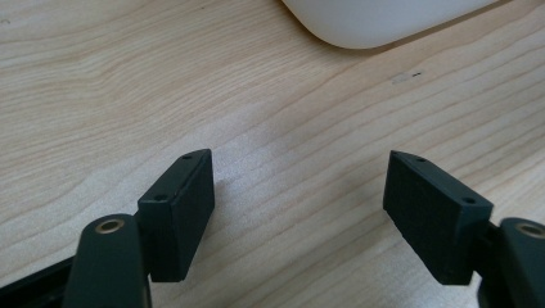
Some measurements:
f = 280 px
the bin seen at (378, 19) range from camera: 119 mm
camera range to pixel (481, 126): 127 mm
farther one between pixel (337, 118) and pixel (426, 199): pixel (337, 118)
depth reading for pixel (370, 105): 130 mm
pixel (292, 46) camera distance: 142 mm
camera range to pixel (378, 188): 114 mm
